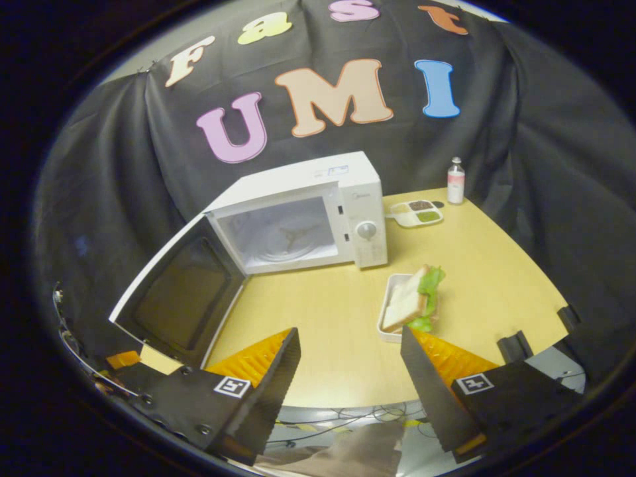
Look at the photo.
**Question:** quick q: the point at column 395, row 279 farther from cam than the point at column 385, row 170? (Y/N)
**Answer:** N

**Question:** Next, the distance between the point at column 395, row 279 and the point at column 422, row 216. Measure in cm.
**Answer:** 30.4

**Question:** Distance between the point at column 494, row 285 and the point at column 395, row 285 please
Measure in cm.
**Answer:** 23.8

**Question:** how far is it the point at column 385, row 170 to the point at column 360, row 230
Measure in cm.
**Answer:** 43.0

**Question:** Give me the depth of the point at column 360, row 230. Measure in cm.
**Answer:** 43.5

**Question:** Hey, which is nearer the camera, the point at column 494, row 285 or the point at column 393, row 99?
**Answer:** point at column 494, row 285

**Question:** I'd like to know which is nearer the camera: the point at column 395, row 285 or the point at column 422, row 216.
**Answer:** point at column 395, row 285

